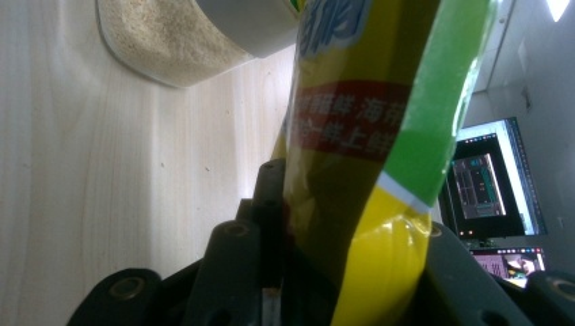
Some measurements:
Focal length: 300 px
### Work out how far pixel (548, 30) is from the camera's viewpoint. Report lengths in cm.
247.7cm

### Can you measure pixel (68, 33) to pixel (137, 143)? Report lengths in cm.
6.3cm

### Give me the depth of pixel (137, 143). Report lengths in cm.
16.9cm

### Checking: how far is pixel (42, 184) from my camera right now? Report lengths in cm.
12.6cm

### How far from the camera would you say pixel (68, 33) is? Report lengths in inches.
5.8in

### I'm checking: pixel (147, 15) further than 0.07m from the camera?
yes

